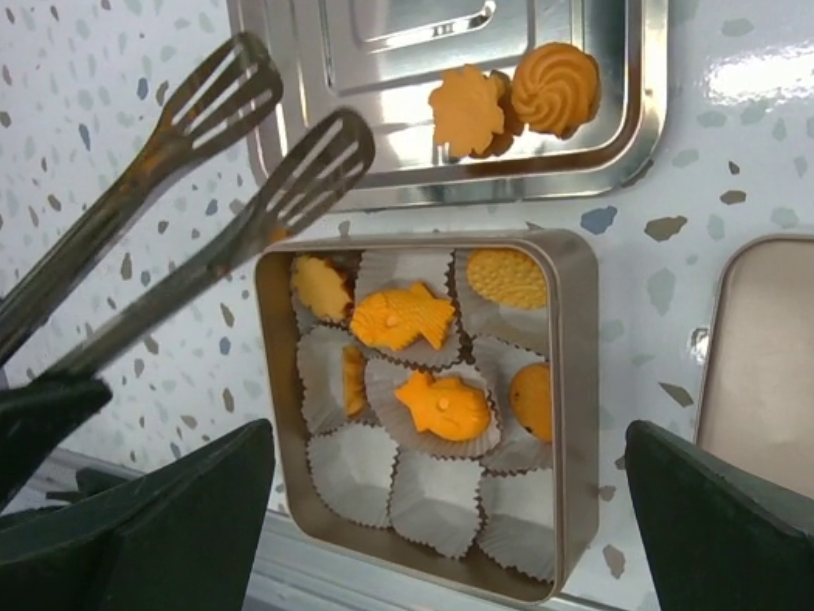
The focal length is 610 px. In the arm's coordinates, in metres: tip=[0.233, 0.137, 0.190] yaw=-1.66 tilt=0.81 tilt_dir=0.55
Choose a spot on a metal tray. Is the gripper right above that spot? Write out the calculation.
Metal tray: at (368, 45)
Spot straight below the gripper: (647, 317)
Error right in the image ≈ -0.163 m
Error up in the image ≈ 0.139 m
Image right, in the arm's axes = (cos(yaw), sin(yaw)) = (cos(-1.66), sin(-1.66)) = (-0.089, -0.996)
Image up, in the arm's axes = (-sin(yaw), cos(yaw)) = (0.996, -0.089)
Move = error right · image right + error up · image up = -0.163 · (-0.089, -0.996) + 0.139 · (0.996, -0.089) = (0.153, 0.150) m
Goal = tip + move = (0.233, 0.137) + (0.153, 0.150) = (0.386, 0.287) m
Distance to move = √(0.153² + 0.150²) = 0.214 m
Lined up (within 0.02 m)? 0.214 ≥ 0.02, so no
